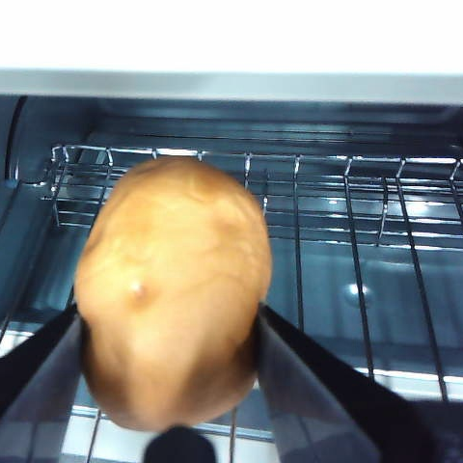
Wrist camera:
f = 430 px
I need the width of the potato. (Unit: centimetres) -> 5.0
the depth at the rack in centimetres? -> 25.8
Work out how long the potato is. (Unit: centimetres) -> 7.6
